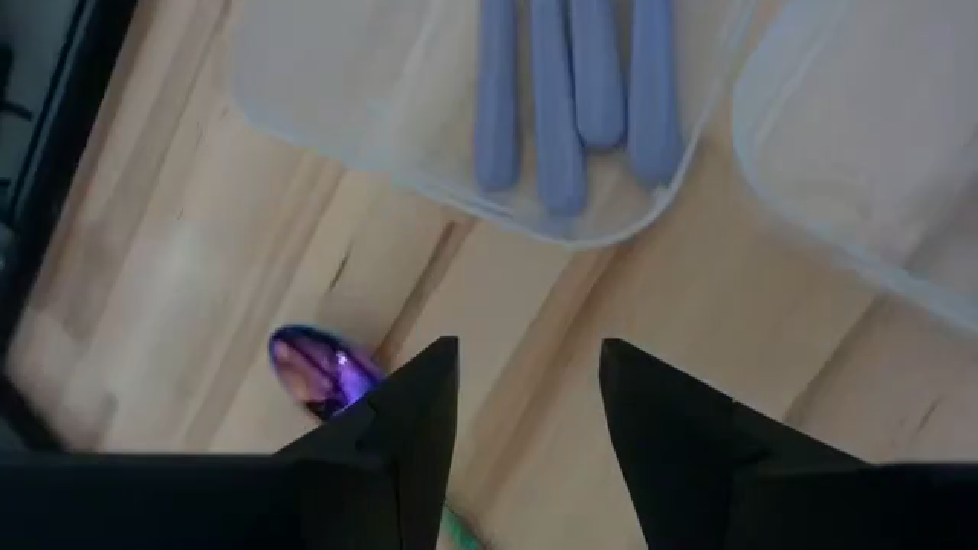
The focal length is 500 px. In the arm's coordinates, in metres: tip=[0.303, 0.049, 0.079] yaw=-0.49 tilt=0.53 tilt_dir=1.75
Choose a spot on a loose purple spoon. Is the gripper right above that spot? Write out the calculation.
Loose purple spoon: at (320, 367)
Where the gripper would land: (595, 341)
Gap right in the image ~ -0.117 m
Gap up in the image ~ -0.012 m
Image right, in the arm's axes = (cos(yaw), sin(yaw)) = (cos(-0.49), sin(-0.49)) = (0.882, -0.471)
Image up, in the arm's axes = (-sin(yaw), cos(yaw)) = (0.471, 0.882)
Move = gap right * image right + gap up * image up = -0.117 * (0.882, -0.471) + (-0.012) * (0.471, 0.882) = (-0.109, 0.045) m
Goal = tip + move = (0.303, 0.049) + (-0.109, 0.045) = (0.194, 0.094) m
Length of the move = sqrt((-0.109)**2 + 0.045**2) = 0.118 m
Lined up (within 0.02 m)? 0.118 >= 0.02, so no
